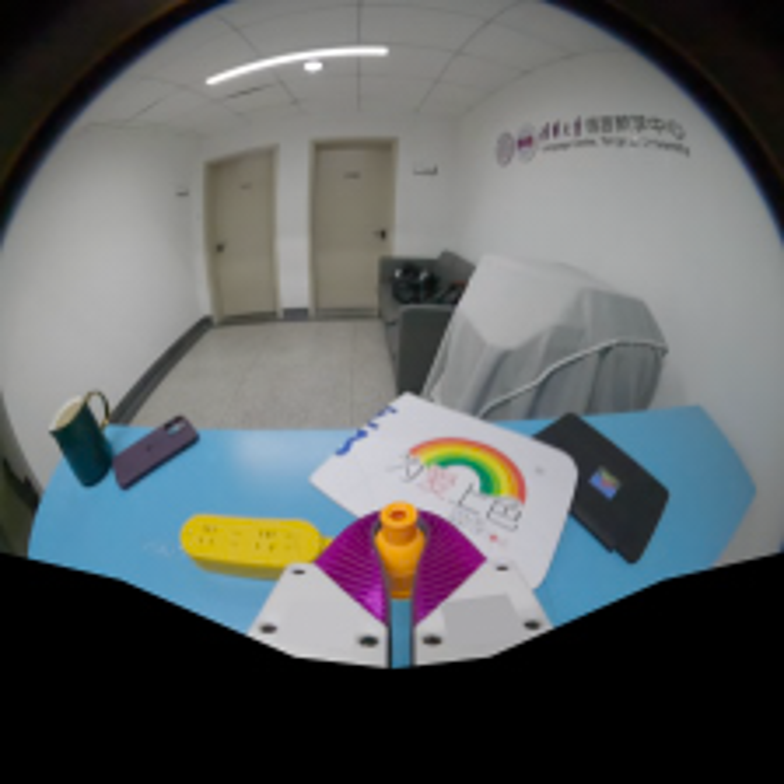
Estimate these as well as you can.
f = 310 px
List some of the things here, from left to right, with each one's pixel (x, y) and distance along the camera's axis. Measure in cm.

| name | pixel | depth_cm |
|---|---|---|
| dark purple smartphone | [176, 435] | 37.6 |
| yellow power strip | [239, 547] | 23.2 |
| beige door | [243, 190] | 264.1 |
| beige door | [351, 197] | 289.5 |
| black bag | [411, 285] | 249.6 |
| gray sofa | [414, 334] | 161.4 |
| white rainbow drawing board | [505, 491] | 32.4 |
| gray fabric cover | [530, 341] | 64.9 |
| black tablet case | [617, 502] | 30.4 |

